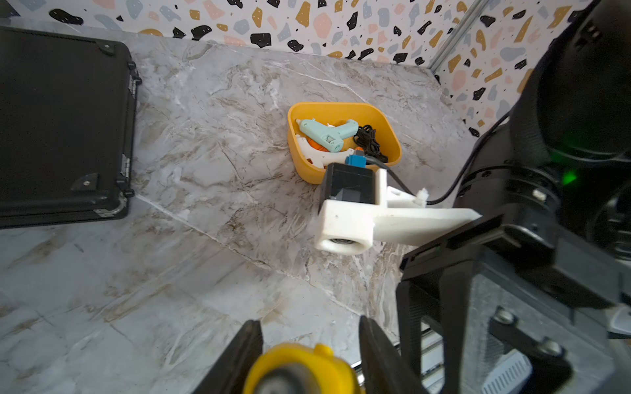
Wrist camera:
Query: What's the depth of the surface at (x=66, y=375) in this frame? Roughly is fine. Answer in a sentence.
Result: The surface at (x=66, y=375) sits about 25 cm away.
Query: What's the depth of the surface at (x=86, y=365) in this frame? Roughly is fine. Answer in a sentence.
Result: The surface at (x=86, y=365) sits about 26 cm away.
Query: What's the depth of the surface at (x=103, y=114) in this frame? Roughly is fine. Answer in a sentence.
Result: The surface at (x=103, y=114) sits about 32 cm away.
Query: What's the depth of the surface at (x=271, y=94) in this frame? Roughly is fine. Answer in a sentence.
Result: The surface at (x=271, y=94) sits about 52 cm away.
